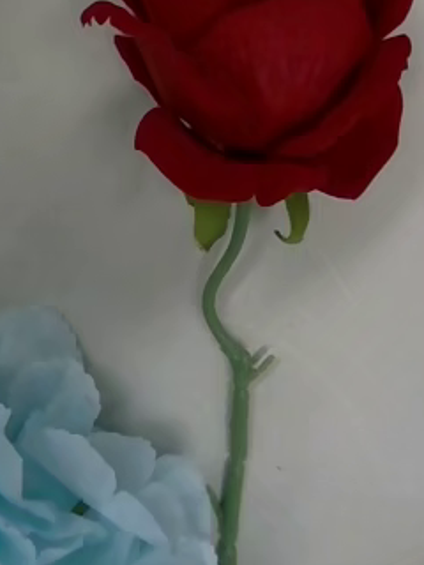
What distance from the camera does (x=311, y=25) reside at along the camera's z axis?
0.15 metres

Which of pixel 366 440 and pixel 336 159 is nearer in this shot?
pixel 336 159

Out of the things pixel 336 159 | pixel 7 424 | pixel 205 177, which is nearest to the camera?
pixel 205 177

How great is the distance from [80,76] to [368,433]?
15.4 cm

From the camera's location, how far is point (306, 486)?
10.07 inches

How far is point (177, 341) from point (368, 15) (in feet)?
0.41

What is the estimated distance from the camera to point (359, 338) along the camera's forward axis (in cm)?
23.7

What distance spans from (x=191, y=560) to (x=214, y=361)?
0.07m

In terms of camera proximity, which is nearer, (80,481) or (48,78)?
(80,481)

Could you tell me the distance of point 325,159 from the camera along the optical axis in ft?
0.58

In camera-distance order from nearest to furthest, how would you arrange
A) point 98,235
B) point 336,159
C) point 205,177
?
point 205,177 → point 336,159 → point 98,235

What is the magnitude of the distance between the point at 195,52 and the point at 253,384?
0.416 ft

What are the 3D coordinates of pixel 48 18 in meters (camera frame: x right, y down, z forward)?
(-0.052, -0.085, 0.212)

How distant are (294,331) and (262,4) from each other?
0.389 feet

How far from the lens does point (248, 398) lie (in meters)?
0.25

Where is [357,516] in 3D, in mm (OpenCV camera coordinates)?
(50, 81, 258)

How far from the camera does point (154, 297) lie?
0.24 meters

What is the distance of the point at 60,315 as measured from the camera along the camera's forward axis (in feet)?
0.80

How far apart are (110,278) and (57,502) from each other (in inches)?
2.96

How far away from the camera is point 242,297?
0.24 m

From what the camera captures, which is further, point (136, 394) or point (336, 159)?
point (136, 394)

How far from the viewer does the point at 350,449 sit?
0.25m

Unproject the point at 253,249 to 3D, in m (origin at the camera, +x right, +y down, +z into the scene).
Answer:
(0.013, -0.011, 0.230)
